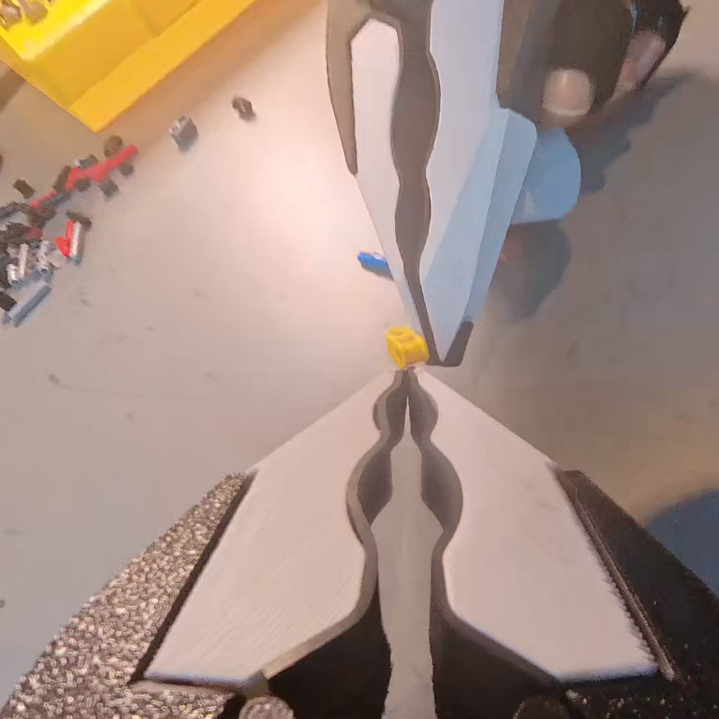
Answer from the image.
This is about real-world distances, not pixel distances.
Question: What is the distance between pixel column 702, row 159 and pixel column 266, row 539, measured point to point?
Answer: 214mm

Question: What is the distance between pixel column 521, row 344 and pixel column 79, row 674, measured point to point?
Answer: 159mm

Question: What is the distance between pixel column 77, row 170 and pixel column 645, row 683, measured point to point?
Answer: 366mm

Question: distance from camera to pixel column 77, row 170?
Answer: 335mm

